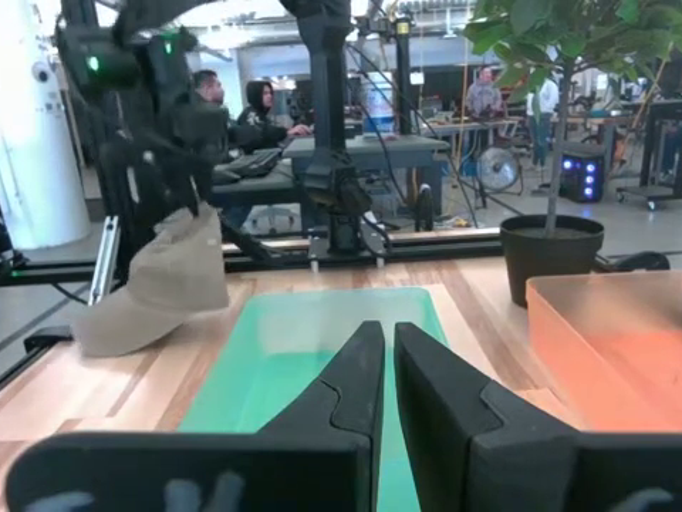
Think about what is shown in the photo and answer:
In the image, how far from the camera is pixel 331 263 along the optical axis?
0.763 m

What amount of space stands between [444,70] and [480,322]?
4029mm

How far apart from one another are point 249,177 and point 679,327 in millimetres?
1095

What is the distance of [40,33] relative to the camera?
314.0 cm

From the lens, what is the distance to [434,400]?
72mm

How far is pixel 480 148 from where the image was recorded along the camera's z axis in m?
4.365

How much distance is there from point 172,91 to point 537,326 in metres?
0.474

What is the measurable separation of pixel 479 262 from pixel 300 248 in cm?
30.6

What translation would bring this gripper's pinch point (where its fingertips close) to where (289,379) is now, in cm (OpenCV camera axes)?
(-6.2, 10.1, 34.4)

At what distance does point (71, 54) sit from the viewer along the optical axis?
1.550 feet

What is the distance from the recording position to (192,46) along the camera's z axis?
550mm

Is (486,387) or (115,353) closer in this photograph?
(486,387)

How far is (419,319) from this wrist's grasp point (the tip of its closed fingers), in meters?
0.366

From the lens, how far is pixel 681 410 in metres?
0.368

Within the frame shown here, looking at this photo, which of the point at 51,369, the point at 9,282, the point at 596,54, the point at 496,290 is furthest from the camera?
the point at 9,282

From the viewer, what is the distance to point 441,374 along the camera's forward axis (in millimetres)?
76

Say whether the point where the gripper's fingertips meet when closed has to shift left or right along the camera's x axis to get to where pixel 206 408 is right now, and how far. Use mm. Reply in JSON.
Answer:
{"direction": "left", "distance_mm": 109}

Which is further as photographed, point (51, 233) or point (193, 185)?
point (51, 233)

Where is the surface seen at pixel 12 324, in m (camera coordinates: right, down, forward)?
(-1.755, 0.368, 2.449)

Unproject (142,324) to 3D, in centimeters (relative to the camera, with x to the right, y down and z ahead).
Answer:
(-23.1, 8.0, 53.8)

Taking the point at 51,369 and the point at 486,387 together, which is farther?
the point at 51,369

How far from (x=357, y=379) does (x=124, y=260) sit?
2.531ft

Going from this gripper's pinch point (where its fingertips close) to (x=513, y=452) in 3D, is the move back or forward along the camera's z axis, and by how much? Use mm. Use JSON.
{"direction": "back", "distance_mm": 61}

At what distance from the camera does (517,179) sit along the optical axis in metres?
4.503

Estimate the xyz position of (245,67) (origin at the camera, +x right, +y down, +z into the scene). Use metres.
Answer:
(-0.804, -1.579, 3.877)

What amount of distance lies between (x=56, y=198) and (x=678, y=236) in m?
4.585

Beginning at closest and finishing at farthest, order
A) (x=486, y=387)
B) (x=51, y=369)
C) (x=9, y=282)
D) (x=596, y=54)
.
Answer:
(x=486, y=387), (x=596, y=54), (x=51, y=369), (x=9, y=282)
